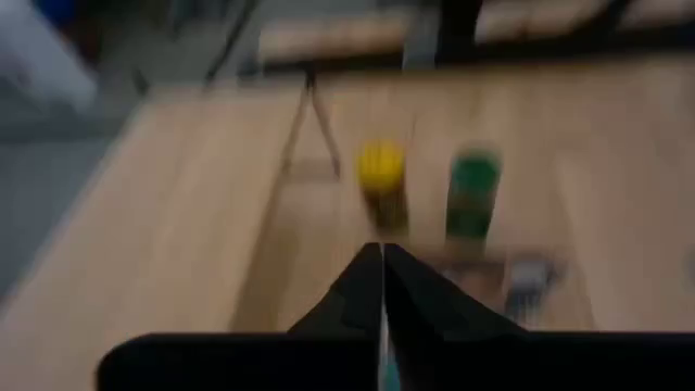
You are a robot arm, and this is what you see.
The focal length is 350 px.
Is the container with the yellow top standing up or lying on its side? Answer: Standing up
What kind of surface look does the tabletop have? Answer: Pale, wood-like
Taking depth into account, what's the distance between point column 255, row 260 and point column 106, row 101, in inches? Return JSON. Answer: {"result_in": 101.9}
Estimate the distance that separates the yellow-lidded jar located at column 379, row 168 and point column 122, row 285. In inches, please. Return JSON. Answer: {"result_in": 9.1}
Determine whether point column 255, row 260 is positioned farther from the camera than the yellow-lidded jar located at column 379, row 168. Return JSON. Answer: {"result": false}
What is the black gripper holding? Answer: It doesn't appear to be holding anything.
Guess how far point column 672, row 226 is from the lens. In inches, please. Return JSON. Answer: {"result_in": 14.0}
